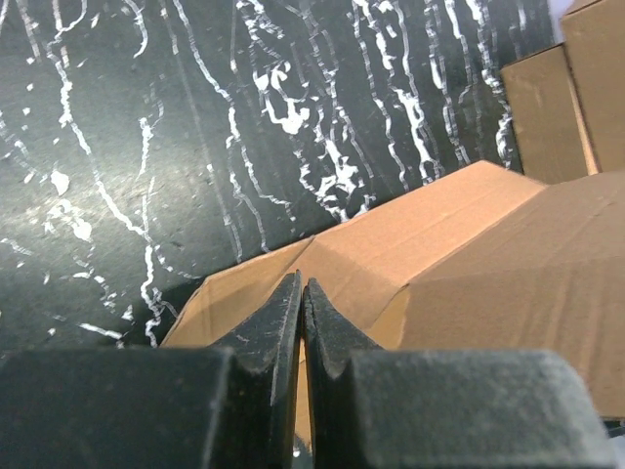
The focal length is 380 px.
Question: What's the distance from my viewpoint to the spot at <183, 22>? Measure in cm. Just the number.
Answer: 20.0

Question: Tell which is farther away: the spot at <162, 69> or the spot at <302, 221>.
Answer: spot at <302, 221>

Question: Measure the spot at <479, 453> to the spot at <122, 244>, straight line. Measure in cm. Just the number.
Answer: 17.5

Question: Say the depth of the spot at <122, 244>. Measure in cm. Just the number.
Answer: 17.4

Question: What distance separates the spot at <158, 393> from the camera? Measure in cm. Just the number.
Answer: 3.1

